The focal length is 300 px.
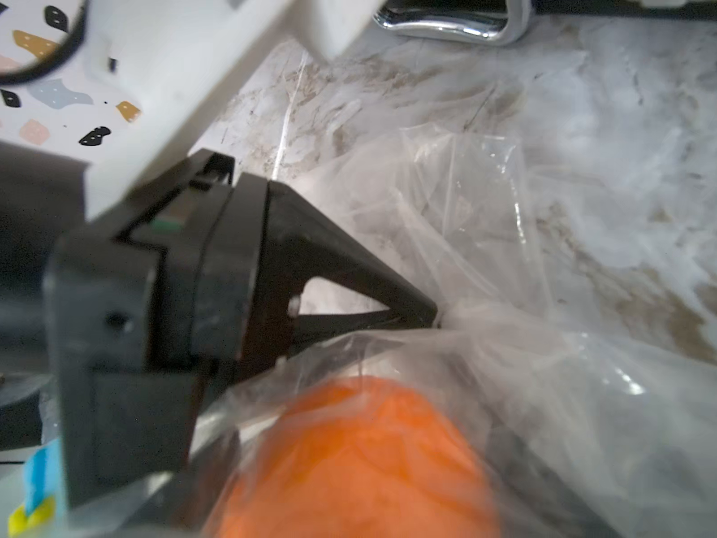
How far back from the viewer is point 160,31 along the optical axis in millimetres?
71

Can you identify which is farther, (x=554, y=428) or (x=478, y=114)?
(x=478, y=114)

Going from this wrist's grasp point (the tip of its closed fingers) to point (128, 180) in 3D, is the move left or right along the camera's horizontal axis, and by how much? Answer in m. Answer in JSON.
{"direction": "left", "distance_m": 0.050}

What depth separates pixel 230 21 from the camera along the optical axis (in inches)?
2.40

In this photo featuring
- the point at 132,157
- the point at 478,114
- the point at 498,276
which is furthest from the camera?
the point at 478,114

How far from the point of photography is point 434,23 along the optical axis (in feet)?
0.535

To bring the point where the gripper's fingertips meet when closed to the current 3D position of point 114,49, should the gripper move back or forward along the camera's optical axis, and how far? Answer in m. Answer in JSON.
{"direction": "back", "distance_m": 0.025}

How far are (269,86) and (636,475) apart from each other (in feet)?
1.062

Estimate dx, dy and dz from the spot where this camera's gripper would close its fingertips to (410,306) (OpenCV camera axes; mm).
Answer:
(18, -37, 20)

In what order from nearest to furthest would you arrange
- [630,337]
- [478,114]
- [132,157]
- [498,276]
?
[132,157] < [630,337] < [498,276] < [478,114]

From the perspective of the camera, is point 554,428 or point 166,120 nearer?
point 166,120

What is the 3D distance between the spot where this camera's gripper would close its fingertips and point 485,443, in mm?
48

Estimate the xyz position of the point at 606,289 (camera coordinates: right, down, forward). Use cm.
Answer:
(8.5, 0.7, 10.2)

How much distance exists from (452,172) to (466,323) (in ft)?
0.225

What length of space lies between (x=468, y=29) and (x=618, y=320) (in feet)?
0.468

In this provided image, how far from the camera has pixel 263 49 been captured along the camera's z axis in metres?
0.067

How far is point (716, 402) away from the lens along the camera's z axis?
8.3cm

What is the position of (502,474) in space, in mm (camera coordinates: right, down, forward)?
(41, 55, 86)

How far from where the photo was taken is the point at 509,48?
0.478ft

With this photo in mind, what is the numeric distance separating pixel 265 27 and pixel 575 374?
0.128 meters

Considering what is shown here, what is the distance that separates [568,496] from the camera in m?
0.096

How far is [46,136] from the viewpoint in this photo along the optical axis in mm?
414

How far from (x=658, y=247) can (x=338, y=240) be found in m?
0.105

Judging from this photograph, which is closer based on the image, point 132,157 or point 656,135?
point 132,157

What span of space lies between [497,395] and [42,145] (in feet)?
1.994

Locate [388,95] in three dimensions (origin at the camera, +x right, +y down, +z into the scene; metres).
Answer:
(0.019, -0.099, 0.185)

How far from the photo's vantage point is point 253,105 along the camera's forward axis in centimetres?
28.1
